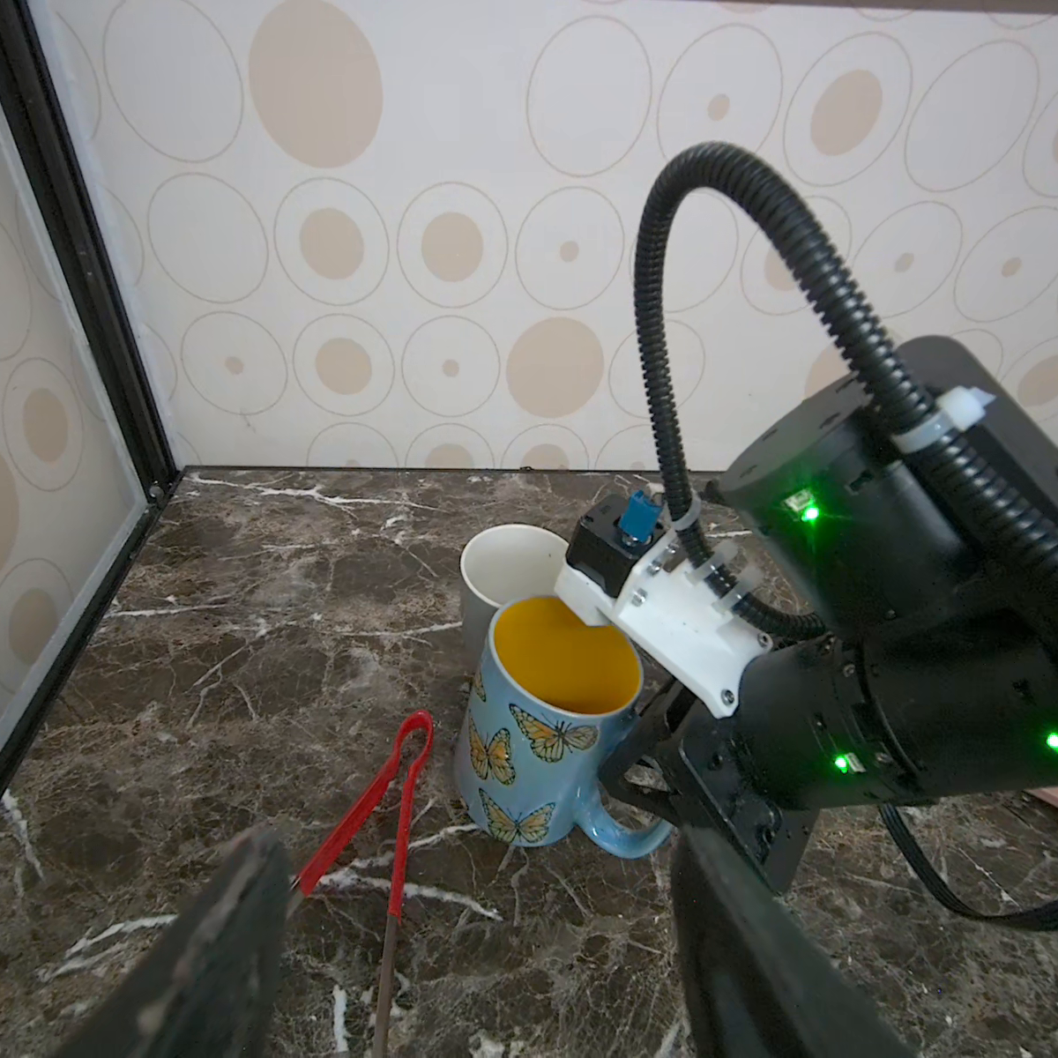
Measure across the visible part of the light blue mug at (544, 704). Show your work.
Real size ≈ 12.4 cm
Opposite edges: (525, 600), (568, 832)
Size in pixels = √((568 - 525)² + (832 - 600)²) = 236 px
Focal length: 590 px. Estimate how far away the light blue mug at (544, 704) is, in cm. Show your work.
Distance = focal length × real size / size in pixels = 590 × 12.4 / 236 = 31.0 cm
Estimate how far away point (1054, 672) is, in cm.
15.4
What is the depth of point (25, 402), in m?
0.481
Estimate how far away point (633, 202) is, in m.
0.544
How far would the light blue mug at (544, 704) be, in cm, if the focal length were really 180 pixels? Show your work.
Distance = focal length × real size / size in pixels = 180 × 12.4 / 236 = 9.5 cm
